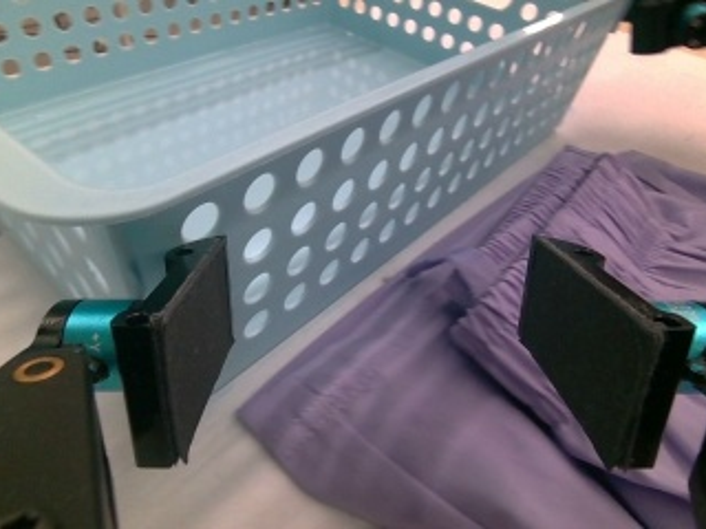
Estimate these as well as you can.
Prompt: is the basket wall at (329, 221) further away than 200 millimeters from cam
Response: Nope

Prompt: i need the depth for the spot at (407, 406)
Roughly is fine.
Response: Approx. 131 millimeters

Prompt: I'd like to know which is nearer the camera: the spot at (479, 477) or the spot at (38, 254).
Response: The spot at (479, 477)

